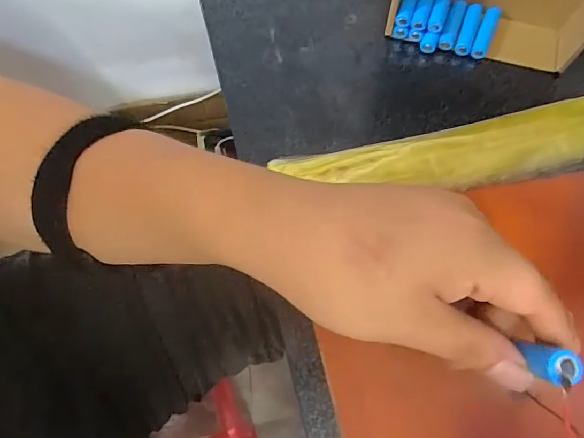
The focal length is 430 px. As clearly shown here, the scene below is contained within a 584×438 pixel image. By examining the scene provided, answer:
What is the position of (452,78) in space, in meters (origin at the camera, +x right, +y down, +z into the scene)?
(0.147, -0.128, 0.398)

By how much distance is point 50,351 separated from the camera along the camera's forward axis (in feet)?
1.307

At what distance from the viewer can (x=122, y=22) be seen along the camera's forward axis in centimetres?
72.4

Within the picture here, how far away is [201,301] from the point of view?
425 mm

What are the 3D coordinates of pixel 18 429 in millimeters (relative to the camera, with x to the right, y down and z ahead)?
(-240, 186, 367)

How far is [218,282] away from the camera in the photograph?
42.4 cm

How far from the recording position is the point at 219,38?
1.397ft

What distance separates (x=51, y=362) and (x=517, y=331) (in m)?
0.395

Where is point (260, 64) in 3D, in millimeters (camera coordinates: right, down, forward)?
(-30, -145, 407)

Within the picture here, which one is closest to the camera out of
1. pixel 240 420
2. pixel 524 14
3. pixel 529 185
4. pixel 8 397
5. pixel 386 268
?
pixel 386 268

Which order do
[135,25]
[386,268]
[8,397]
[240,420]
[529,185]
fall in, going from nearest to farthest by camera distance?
[386,268], [529,185], [8,397], [135,25], [240,420]

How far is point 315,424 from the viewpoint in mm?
309

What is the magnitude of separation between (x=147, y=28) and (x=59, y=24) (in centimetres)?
14.0

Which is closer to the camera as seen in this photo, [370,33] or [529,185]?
[529,185]

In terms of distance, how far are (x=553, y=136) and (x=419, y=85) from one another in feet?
0.592

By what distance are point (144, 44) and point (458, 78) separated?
1.921 ft

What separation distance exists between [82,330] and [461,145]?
0.372 m

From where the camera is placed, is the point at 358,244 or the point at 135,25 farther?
the point at 135,25

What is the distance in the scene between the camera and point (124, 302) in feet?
1.366

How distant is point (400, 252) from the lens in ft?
0.537

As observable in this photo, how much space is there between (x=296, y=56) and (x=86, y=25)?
49.9 cm

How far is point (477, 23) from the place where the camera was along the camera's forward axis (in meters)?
0.402

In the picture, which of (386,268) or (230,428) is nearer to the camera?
(386,268)
